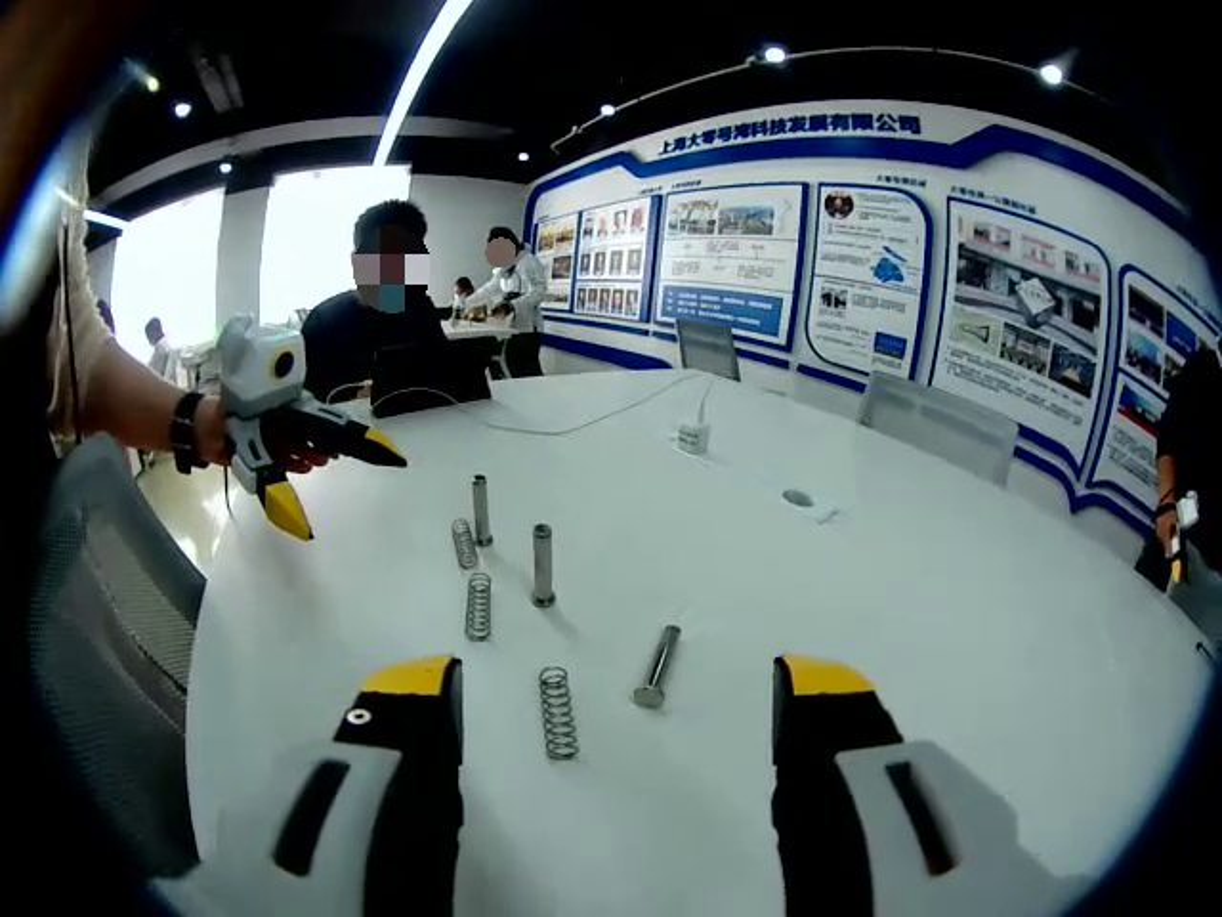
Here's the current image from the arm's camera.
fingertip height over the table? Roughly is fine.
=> About 83 millimeters
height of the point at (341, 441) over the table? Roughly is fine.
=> About 77 millimeters
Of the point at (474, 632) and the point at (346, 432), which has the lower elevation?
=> The point at (474, 632)
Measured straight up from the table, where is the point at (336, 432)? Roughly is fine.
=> About 85 millimeters
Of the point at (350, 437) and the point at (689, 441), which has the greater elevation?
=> The point at (350, 437)
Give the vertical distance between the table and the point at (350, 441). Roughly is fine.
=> About 76 millimeters
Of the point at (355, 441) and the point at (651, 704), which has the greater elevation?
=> The point at (355, 441)
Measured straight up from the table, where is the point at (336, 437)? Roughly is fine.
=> About 81 millimeters
